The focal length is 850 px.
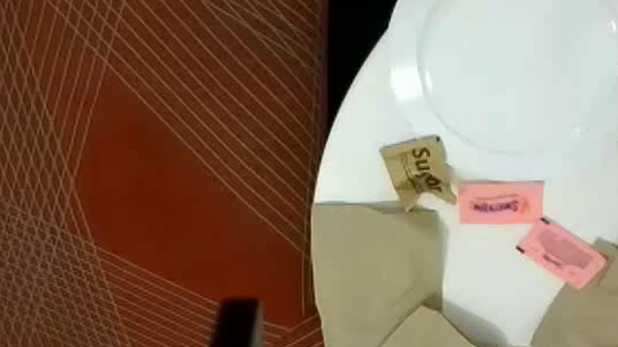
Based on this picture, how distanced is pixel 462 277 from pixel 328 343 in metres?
0.13

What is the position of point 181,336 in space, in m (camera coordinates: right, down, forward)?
(-0.165, 0.211, 1.088)

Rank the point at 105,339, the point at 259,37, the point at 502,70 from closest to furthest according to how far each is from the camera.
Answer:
the point at 502,70, the point at 259,37, the point at 105,339

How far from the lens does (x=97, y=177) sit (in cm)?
101.6

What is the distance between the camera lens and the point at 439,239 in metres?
0.66

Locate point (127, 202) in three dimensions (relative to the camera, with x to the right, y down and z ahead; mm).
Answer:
(-218, 36, 1022)

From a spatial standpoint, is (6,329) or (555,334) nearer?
(555,334)

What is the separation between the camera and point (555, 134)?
611mm

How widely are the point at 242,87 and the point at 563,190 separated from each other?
0.42 meters

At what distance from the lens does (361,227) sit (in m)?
0.67

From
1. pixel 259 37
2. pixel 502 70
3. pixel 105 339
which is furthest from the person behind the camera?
pixel 105 339

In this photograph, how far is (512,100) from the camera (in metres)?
0.61

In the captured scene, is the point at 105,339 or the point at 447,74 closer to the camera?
the point at 447,74

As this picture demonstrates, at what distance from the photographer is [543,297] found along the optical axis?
2.188 ft

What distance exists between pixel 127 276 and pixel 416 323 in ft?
1.62

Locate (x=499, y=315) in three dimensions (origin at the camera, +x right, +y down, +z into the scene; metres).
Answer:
(0.156, 0.116, 0.682)

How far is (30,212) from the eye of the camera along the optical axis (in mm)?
1056

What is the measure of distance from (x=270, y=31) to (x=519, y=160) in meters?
0.37

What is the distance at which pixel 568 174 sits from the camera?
2.042 ft

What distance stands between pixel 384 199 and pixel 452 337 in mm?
131

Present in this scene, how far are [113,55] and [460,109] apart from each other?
47.3 centimetres

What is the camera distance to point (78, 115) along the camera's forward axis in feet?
3.24

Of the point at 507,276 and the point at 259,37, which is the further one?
the point at 259,37
